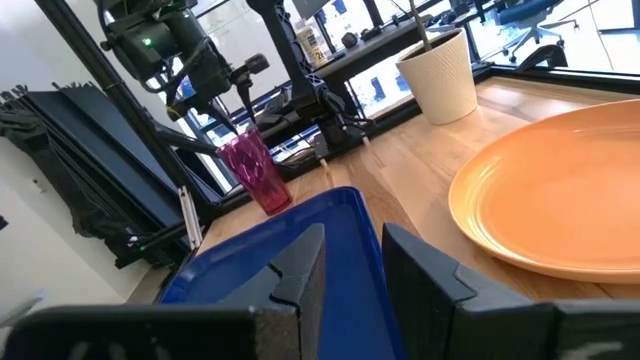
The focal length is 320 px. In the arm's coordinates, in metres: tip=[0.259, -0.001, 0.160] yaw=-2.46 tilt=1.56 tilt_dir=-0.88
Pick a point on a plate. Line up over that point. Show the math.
Plate: at (545, 189)
Spot straight below the gripper: below the image
Gap right in the image ~ 0.166 m
Gap up in the image ~ 0.218 m
Image right, in the arm's axes = (cos(yaw), sin(yaw)) = (cos(-2.46), sin(-2.46)) = (-0.777, -0.630)
Image up, in the arm's axes = (-sin(yaw), cos(yaw)) = (0.630, -0.777)
Move = gap right * image right + gap up * image up = 0.166 * (-0.777, -0.630) + 0.218 * (0.630, -0.777) = (0.008, -0.274) m
Goal = tip + move = (0.259, -0.001) + (0.008, -0.274) = (0.267, -0.275) m
Distance to move = sqrt(0.008**2 + (-0.274)**2) = 0.274 m
Lined up before the move (within 0.02 m)? 0.274 >= 0.02, so no
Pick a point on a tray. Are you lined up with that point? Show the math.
Tray: at (358, 336)
Spot straight below the gripper: below the image
Gap right in the image ~ -0.065 m
Gap up in the image ~ 0.131 m
Image right, in the arm's axes = (cos(yaw), sin(yaw)) = (cos(-2.46), sin(-2.46)) = (-0.777, -0.630)
Image up, in the arm's axes = (-sin(yaw), cos(yaw)) = (0.630, -0.777)
Move = gap right * image right + gap up * image up = -0.065 * (-0.777, -0.630) + 0.131 * (0.630, -0.777) = (0.133, -0.061) m
Goal = tip + move = (0.259, -0.001) + (0.133, -0.061) = (0.392, -0.062) m
Distance to move = sqrt(0.133**2 + (-0.061)**2) = 0.146 m
Lined up (within 0.02 m)? 0.146 >= 0.02, so no
